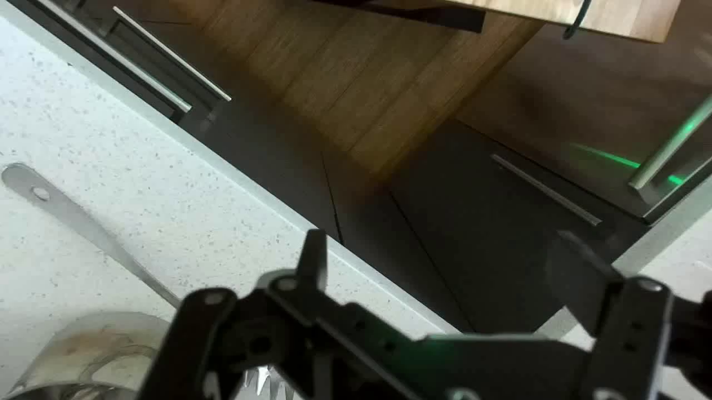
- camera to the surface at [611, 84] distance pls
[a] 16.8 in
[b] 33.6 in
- b
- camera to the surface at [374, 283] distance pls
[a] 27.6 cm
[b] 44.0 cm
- b
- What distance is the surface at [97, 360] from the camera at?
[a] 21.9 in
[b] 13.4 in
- b
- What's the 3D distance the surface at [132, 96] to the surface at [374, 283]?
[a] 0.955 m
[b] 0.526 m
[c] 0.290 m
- c
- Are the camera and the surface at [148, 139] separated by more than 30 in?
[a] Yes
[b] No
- b
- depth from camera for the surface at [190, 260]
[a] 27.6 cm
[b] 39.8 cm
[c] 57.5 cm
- b
